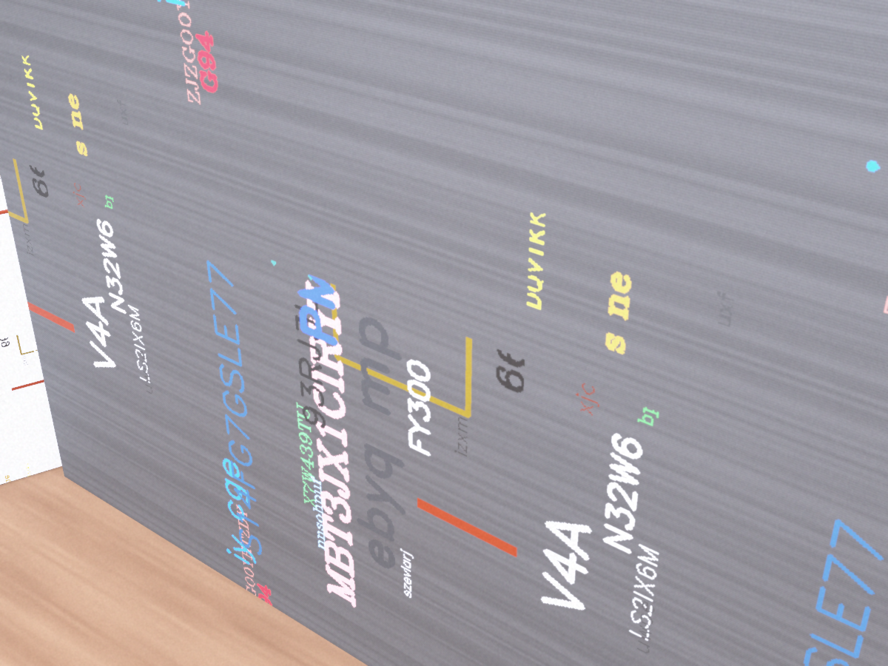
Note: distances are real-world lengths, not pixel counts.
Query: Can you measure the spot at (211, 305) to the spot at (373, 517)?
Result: 2.5 inches
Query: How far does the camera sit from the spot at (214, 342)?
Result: 10.8 inches
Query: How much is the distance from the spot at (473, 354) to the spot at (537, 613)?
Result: 2.4 inches
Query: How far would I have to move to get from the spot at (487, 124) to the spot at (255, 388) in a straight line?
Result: 4.1 inches
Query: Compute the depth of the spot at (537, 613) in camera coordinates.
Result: 9.4 inches
